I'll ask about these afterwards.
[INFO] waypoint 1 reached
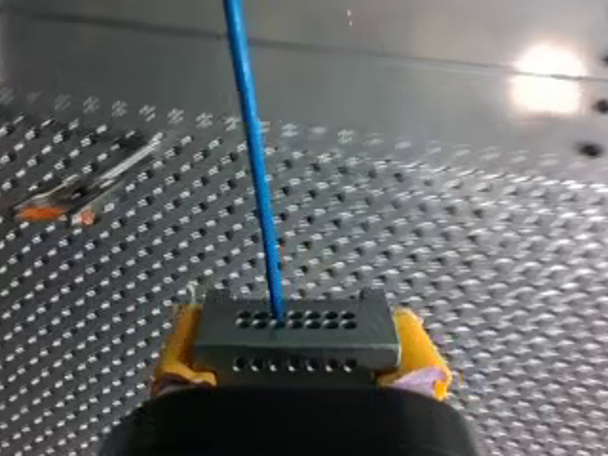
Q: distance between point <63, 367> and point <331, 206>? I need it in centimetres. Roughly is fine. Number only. 26
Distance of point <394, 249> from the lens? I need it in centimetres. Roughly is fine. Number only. 43
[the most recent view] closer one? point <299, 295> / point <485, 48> point <485, 48>
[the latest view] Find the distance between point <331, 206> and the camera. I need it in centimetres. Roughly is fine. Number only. 42
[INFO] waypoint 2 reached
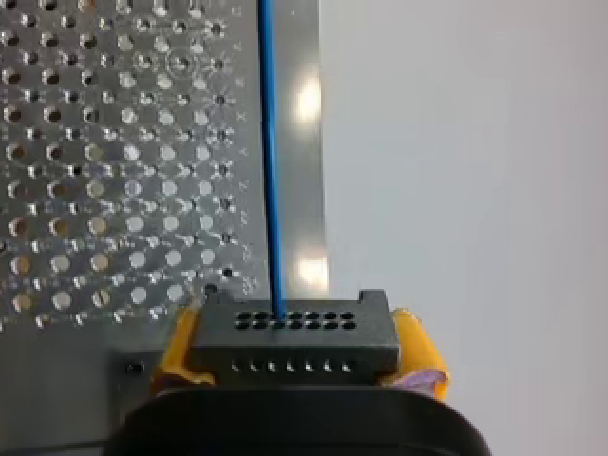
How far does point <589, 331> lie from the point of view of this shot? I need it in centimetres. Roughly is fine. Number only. 41
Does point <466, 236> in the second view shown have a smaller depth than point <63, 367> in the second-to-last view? yes
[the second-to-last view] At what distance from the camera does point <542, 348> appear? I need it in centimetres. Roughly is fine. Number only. 45
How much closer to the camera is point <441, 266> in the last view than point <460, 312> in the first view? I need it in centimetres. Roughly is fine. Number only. 6
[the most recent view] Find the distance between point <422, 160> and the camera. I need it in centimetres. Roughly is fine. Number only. 37
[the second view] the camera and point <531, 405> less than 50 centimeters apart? yes
